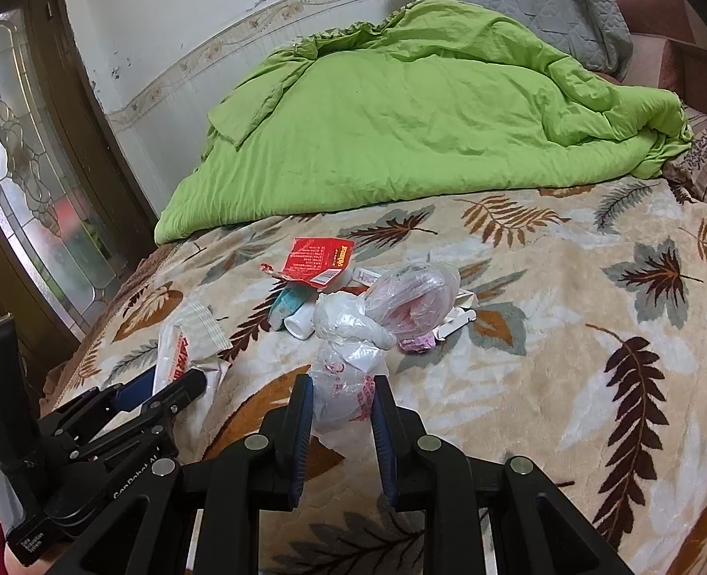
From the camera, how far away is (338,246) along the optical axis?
0.313 m

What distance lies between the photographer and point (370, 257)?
0.391 metres

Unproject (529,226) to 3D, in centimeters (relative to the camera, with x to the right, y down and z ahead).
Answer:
(21.8, -7.7, 33.2)

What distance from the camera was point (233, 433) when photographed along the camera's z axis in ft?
0.735

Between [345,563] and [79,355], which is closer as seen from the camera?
[345,563]

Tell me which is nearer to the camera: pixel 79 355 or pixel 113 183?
pixel 79 355

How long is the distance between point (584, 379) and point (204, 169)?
0.777 meters

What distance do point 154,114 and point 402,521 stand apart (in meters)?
1.351

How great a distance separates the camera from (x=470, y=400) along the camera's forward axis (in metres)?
0.198

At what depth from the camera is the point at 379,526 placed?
14.2 cm

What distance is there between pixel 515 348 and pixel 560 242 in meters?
0.148

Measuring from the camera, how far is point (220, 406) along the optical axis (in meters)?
0.254

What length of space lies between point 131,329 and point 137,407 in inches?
13.39

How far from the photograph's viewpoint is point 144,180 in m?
0.987

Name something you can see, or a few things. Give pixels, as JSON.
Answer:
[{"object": "clear plastic bag", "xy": [358, 337]}]

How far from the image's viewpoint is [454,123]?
49.8cm

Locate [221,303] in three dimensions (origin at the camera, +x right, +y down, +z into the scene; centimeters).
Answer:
(-17.7, 2.0, 38.7)

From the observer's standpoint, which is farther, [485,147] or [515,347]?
[485,147]
